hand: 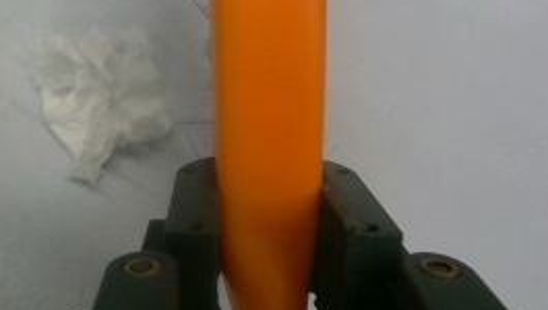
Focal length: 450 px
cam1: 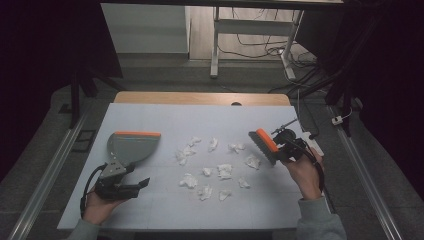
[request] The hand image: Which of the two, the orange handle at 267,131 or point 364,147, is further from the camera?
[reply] point 364,147
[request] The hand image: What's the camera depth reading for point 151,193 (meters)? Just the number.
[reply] 0.168
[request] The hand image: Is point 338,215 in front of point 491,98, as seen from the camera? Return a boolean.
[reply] true
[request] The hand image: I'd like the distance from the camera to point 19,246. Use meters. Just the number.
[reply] 0.155
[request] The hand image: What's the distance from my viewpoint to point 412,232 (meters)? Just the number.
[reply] 0.190
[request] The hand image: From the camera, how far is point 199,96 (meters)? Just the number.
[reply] 0.177
